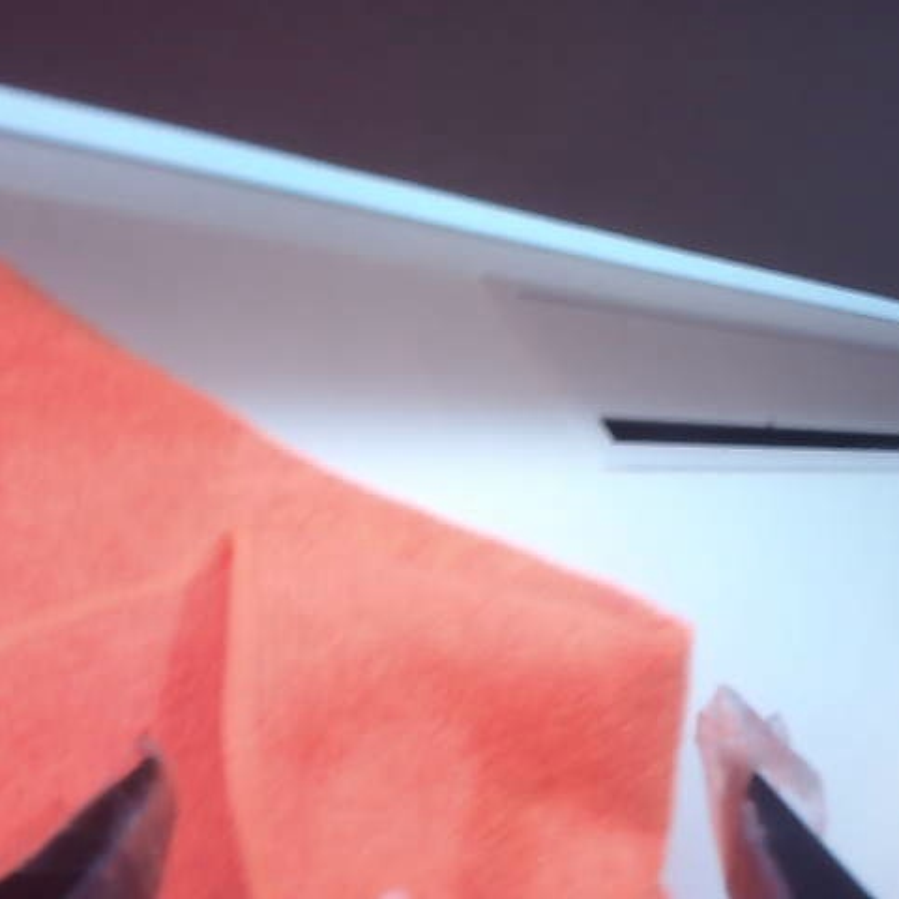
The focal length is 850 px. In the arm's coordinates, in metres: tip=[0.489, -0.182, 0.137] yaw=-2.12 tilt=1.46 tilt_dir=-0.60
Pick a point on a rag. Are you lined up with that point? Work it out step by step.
Rag: at (285, 695)
Spot straight below the gripper: below the image
Offset right in the image ≈ -0.012 m
Offset up in the image ≈ 0.060 m
Image right, in the arm's axes = (cos(yaw), sin(yaw)) = (cos(-2.12), sin(-2.12)) = (-0.522, -0.853)
Image up, in the arm's axes = (-sin(yaw), cos(yaw)) = (0.853, -0.522)
Move = offset right * image right + offset up * image up = -0.012 * (-0.522, -0.853) + 0.060 * (0.853, -0.522) = (0.057, -0.021) m
Target = tip + move = (0.489, -0.182) + (0.057, -0.021) = (0.546, -0.203) m
Distance to move = sqrt(0.057^2 + (-0.021)^2) = 0.061 m
Lined up (within 0.02 m)? 0.061 >= 0.02, so no
